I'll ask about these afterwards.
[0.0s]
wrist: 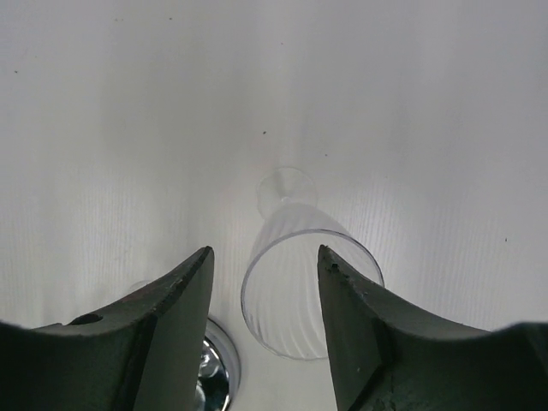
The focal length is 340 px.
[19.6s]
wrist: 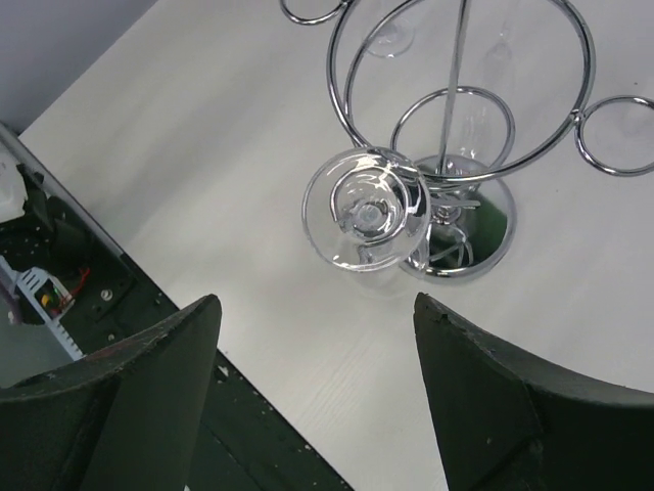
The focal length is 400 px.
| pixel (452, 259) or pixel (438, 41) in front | pixel (452, 259) |
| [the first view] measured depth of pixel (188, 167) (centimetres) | 32.5 |
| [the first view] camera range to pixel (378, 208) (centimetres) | 32.4 |
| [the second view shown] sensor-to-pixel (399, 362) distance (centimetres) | 41.0 |
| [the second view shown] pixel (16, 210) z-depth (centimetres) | 38.2 |
